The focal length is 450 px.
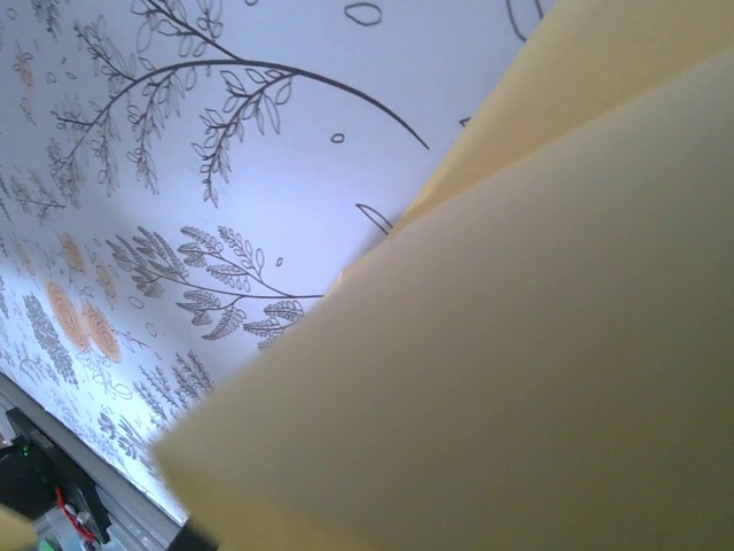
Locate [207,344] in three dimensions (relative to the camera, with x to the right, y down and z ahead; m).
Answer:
(-0.051, 0.022, 0.139)

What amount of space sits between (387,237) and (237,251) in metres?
0.047

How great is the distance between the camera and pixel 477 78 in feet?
0.197

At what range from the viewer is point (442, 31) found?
61mm

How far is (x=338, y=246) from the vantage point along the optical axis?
8.8cm

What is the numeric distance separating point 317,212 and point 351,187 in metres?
0.011

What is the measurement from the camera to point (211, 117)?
0.319 ft

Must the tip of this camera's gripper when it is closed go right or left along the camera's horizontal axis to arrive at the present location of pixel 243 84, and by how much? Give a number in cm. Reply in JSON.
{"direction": "left", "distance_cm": 2.6}

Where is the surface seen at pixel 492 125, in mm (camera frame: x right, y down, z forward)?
(17, -20, 60)

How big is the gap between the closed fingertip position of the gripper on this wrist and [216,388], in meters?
0.074

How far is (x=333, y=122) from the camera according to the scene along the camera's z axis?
0.254 feet

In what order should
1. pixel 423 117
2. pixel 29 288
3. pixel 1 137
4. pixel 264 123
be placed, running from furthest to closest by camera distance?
pixel 29 288 > pixel 1 137 > pixel 264 123 > pixel 423 117

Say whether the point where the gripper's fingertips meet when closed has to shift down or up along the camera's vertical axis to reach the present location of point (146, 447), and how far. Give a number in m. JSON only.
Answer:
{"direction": "down", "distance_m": 0.051}

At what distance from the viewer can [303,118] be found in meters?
0.081

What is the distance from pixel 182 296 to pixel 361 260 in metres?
0.077

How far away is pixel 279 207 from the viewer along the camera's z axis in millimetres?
94

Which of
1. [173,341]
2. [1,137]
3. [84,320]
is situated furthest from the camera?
[84,320]

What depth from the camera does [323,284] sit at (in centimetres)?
9.4

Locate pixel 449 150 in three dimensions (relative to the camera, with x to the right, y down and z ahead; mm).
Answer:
(12, -18, 66)

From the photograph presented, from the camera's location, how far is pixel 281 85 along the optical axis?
0.081 m

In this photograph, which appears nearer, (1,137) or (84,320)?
(1,137)

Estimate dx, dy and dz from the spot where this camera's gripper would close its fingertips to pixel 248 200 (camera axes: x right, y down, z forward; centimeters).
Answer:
(-2.8, -5.2, 0.7)

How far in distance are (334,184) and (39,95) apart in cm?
13.0

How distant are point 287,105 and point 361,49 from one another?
2.0 cm

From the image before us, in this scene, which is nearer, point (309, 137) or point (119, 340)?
point (309, 137)

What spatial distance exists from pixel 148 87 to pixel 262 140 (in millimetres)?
41

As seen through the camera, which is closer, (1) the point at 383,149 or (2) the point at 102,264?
(1) the point at 383,149
